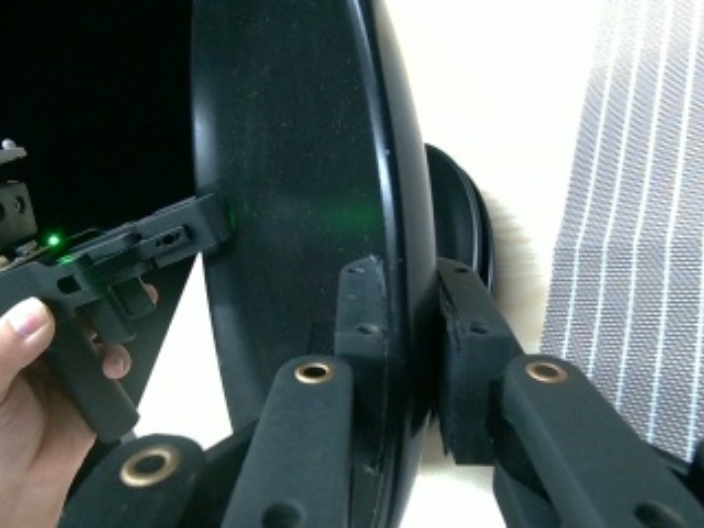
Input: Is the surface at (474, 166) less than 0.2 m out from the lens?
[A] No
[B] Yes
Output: [A] No
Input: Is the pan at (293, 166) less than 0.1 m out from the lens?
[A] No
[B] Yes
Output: [A] No
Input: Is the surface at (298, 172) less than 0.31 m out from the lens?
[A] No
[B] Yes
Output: [B] Yes
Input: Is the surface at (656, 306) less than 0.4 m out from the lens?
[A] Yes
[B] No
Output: [A] Yes
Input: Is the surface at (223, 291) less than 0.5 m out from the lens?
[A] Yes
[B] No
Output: [A] Yes
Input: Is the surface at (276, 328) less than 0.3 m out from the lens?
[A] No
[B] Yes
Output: [B] Yes
